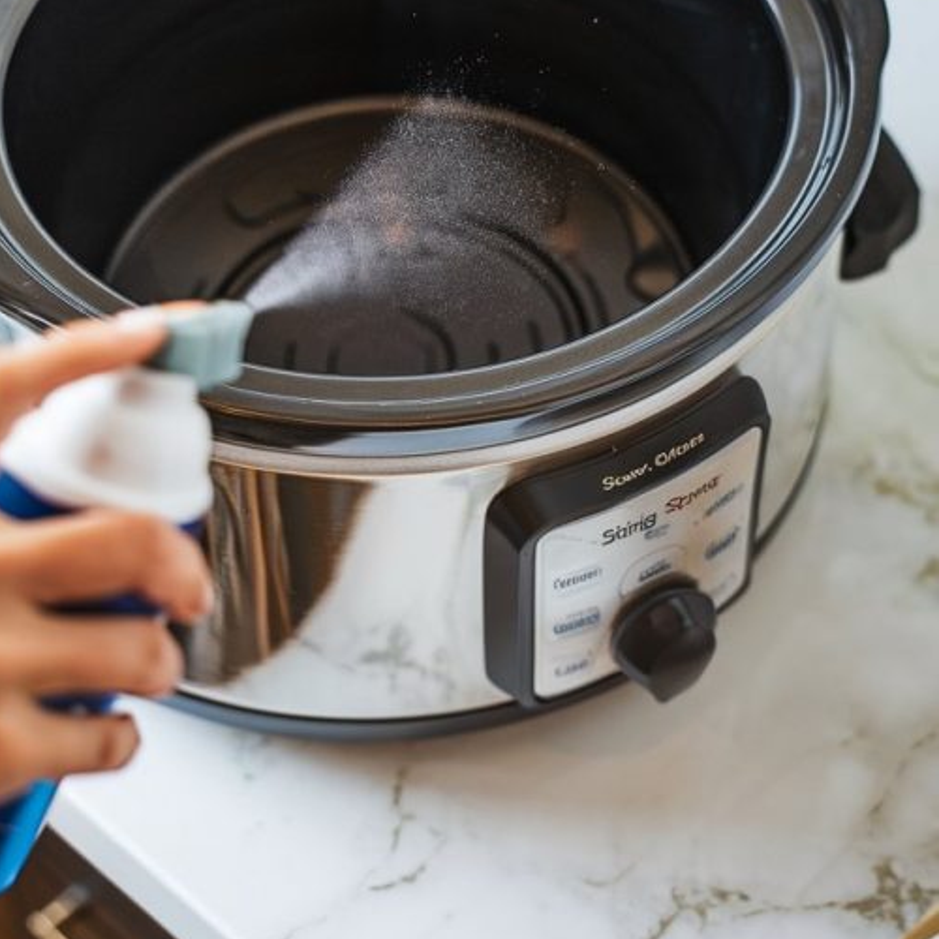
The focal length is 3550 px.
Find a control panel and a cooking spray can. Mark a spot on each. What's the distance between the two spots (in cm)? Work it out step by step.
Control panel: pixel (626, 554), depth ≈ 117.7 cm
Cooking spray can: pixel (72, 476), depth ≈ 93.9 cm
Gap in the image plane ≈ 16.8 cm
Depth gap = 117.7 - 93.9 = 23.8 cm
Total distance = sqrt(gap in the image plane^2 + depth gap^2) = sqrt(16.8^2 + 23.8^2) = 29.1 cm
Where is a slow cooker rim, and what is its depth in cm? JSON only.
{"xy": [468, 385], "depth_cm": 111.6}
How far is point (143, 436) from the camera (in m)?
0.94
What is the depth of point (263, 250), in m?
1.32
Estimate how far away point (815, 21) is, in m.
1.25
